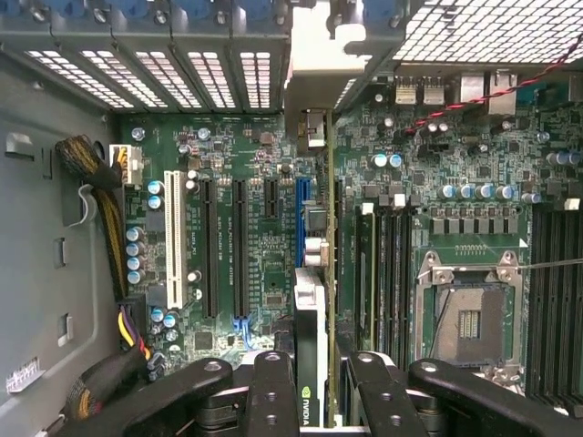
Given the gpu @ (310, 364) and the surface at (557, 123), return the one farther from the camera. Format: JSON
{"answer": "surface at (557, 123)"}
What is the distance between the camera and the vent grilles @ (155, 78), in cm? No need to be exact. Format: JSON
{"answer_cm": 17}
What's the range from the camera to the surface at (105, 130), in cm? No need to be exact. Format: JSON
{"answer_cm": 22}
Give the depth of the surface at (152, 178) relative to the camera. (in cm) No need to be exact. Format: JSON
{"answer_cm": 23}
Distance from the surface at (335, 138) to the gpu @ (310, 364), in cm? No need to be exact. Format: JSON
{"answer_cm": 15}
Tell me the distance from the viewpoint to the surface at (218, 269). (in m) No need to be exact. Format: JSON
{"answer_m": 0.24}
